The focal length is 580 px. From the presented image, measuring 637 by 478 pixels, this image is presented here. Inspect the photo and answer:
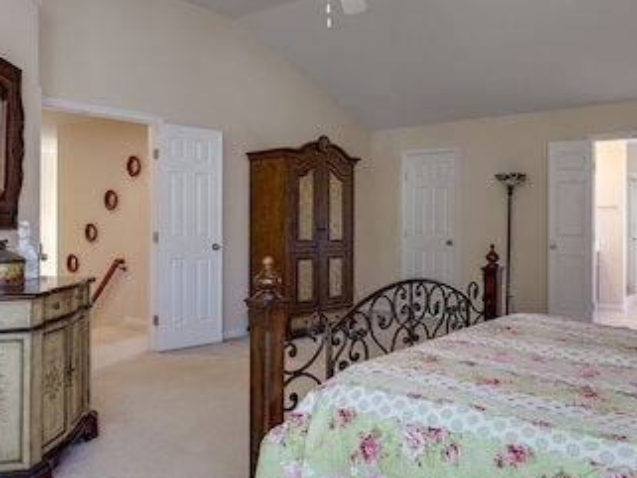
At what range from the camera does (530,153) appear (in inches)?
243

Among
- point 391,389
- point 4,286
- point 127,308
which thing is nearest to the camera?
point 391,389

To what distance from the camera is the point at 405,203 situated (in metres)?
7.22

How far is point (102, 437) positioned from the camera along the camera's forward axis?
3.29 metres

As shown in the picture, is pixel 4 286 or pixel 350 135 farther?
pixel 350 135

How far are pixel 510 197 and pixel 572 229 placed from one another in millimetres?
787

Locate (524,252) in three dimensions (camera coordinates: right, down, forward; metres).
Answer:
(2.34, 0.16, 6.27)

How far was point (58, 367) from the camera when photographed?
288 cm

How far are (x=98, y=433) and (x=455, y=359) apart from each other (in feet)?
7.27

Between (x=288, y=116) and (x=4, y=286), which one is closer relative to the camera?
(x=4, y=286)

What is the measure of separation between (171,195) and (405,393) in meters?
4.05

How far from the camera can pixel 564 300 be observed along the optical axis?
19.5 feet

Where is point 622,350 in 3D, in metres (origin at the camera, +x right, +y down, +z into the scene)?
(1.23, 0.45, 2.20)

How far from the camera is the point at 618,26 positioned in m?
4.55

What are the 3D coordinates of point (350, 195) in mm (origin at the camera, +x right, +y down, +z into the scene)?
(384, -484, 6420)

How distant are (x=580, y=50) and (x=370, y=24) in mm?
1979

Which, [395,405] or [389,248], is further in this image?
[389,248]

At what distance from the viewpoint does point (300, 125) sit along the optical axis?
21.6 ft

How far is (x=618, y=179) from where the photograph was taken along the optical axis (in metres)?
7.42

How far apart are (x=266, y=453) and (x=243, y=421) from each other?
1.55 metres

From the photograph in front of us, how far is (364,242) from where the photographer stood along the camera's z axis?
7.48 metres

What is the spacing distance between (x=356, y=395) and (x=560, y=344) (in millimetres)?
999

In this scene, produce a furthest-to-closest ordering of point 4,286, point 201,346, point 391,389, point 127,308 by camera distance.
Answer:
point 127,308
point 201,346
point 4,286
point 391,389
